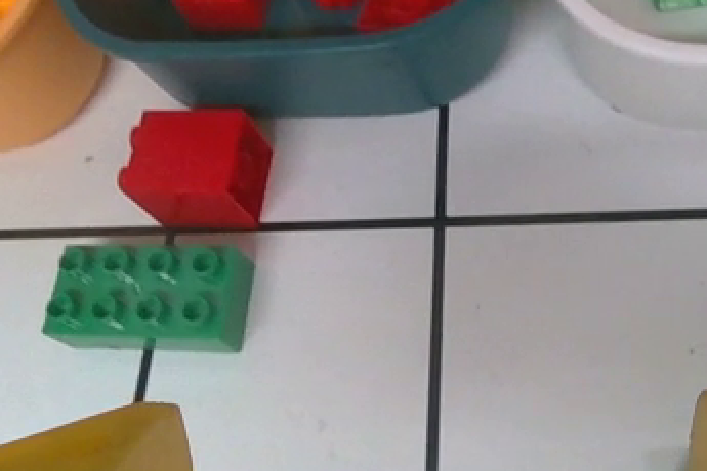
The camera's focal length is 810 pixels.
- Consider the red lego at (197, 166). Is the white container at (624, 56) to its right or its left in the image?
[A] right
[B] left
- A
- In the picture, would the white container at (624, 56) be moved right or left to get to the flat green lego at (150, 295)?
[A] right
[B] left
- B
- To put the white container at (624, 56) at the red lego at (197, 166), which way in the frame must it move? Choose up or down.
[A] up
[B] down
- B
- Image question: is the flat green lego at (150, 295) up or down from the white container at (624, 56)?
[A] up
[B] down
- B
